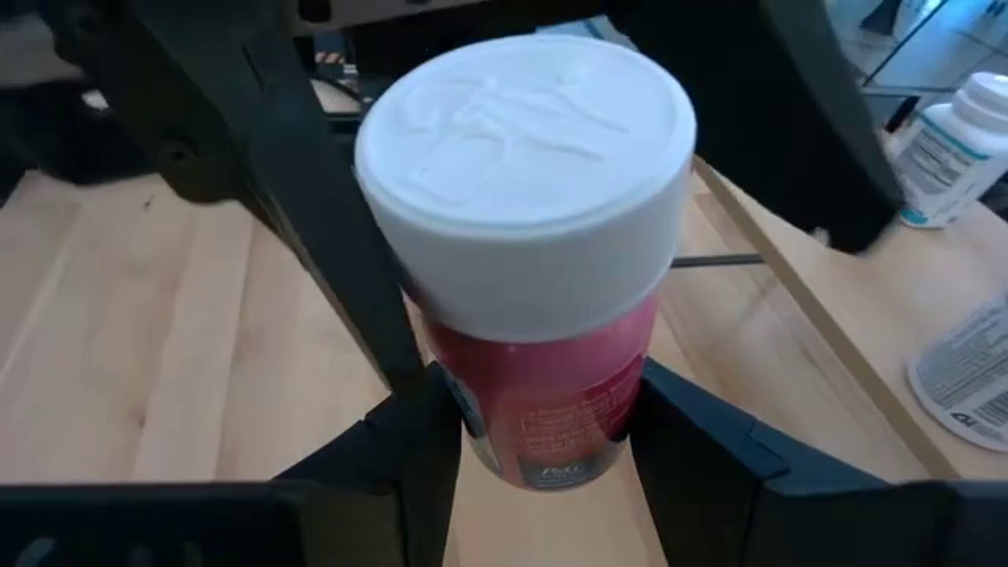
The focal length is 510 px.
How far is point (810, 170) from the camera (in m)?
0.082
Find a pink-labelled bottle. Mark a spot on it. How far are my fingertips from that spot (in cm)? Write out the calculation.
Where the fingertips would meet: pixel (549, 373), depth: about 10.9 cm
Pink-labelled bottle: pixel (528, 268), depth: about 4.9 cm
Forward = object depth - fingertip depth = 4.9 - 10.9 = -6.0 cm
Right of the fingertips: about -0.8 cm
Down from the fingertips: about -2.0 cm
Total distance = sqrt(forward^2 + right^2 + down^2) = sqrt((-6.0)^2 + (-0.8)^2 + (-2.0)^2) = 6.4 cm
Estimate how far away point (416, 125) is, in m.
0.055
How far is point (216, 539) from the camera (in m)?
0.036
